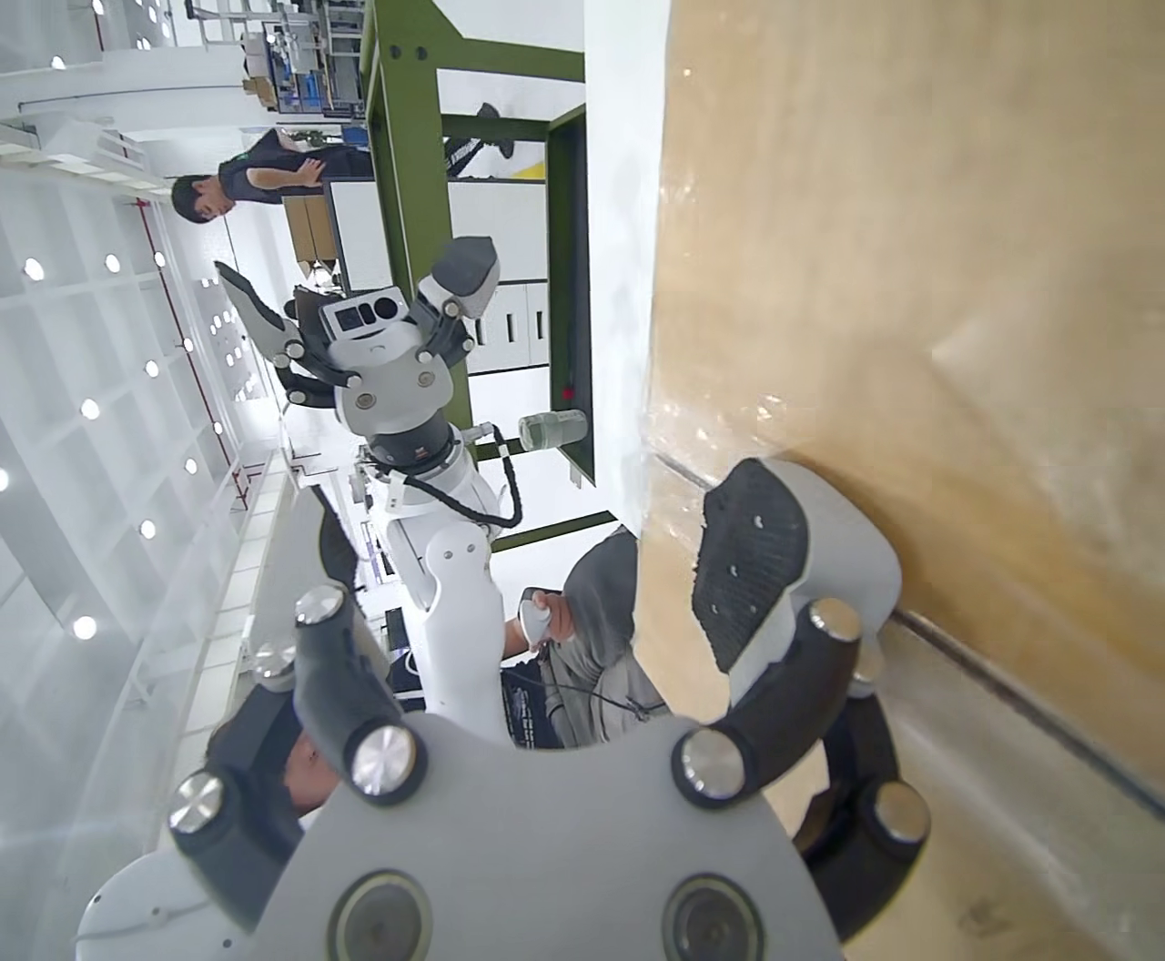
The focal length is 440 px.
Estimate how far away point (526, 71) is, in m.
0.418
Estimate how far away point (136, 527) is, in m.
4.456
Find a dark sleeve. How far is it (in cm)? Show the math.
Position in the image: (601, 585)
Edges: (596, 648), (602, 542)
Size in pixels = √((602 − 596)² + (648 − 542)²) = 106 px
Actual size ≈ 16.6 cm
Depth = focal length × actual size / size in pixels = 440 × 16.6 / 106 = 68.9 cm
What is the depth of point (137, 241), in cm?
504.2
